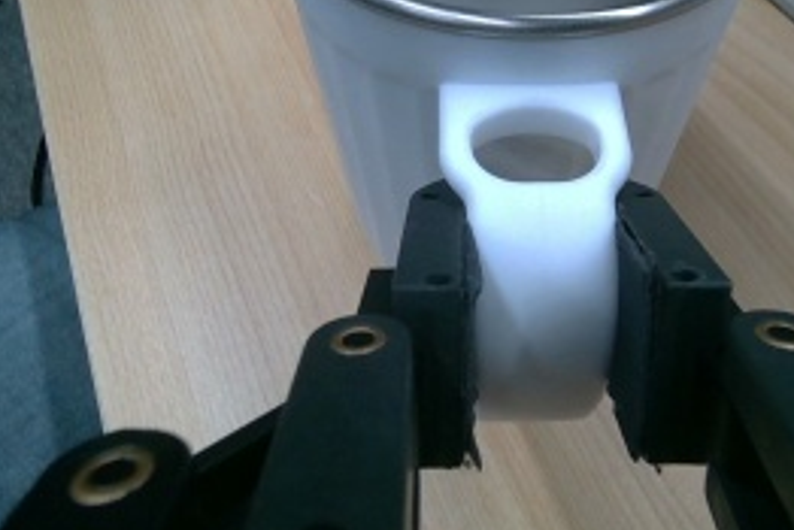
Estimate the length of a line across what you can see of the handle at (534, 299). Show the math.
Actual size ≈ 4.3 cm
Edges: (534, 86), (534, 416)
Size in the image = 416 - 86 = 330 px
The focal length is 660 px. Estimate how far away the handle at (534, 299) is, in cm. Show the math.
Depth = focal length × actual size / size in the image = 660 × 4.3 / 330 = 8.6 cm
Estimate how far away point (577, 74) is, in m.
0.088
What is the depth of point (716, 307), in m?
0.069
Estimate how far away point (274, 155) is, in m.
0.204
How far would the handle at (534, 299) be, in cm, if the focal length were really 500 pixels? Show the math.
Depth = focal length × actual size / size in the image = 500 × 4.3 / 330 = 6.5 cm
